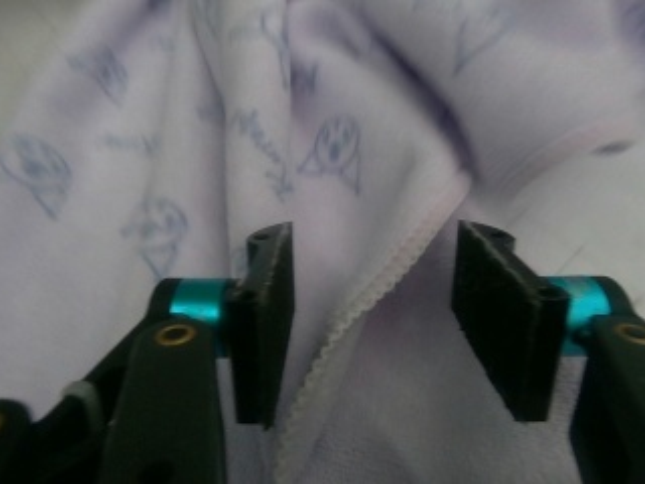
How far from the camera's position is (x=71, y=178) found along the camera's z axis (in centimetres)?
16.5

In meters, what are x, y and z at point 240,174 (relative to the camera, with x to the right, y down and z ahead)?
(-0.025, -0.021, 0.137)

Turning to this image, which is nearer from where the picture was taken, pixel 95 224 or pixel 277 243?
pixel 277 243

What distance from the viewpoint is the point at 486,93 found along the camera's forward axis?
0.421 ft

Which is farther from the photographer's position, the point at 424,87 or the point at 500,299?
the point at 424,87

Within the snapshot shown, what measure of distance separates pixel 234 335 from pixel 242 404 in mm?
14

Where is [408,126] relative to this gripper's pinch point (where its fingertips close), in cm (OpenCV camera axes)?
(1.8, -4.5, 3.2)

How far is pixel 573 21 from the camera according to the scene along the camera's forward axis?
132mm

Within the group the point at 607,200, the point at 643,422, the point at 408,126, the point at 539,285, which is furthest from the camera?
the point at 408,126

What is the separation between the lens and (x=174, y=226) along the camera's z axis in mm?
149

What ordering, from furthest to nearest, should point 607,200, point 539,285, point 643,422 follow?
1. point 607,200
2. point 539,285
3. point 643,422

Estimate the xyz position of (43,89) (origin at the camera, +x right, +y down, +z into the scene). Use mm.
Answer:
(-108, -59, 170)

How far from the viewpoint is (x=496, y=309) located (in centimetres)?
8.3

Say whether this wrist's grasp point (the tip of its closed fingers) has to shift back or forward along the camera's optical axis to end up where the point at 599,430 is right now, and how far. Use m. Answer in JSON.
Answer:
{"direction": "back", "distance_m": 0.047}

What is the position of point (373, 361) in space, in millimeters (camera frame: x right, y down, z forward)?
(14, 33, 121)

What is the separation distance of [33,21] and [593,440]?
248 mm

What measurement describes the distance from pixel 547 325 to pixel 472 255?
1.07 inches

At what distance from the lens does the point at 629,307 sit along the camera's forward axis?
74mm

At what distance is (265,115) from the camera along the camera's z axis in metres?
0.148

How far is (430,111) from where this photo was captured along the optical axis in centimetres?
14.8

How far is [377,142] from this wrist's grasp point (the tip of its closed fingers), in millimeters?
53

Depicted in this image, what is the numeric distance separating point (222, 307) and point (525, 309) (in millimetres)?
52

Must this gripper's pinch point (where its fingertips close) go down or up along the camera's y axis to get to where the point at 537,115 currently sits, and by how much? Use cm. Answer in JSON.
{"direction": "up", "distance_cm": 4.1}

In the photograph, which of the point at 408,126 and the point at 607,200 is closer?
the point at 607,200

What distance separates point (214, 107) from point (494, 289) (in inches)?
5.34

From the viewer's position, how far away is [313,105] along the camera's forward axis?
0.540 ft
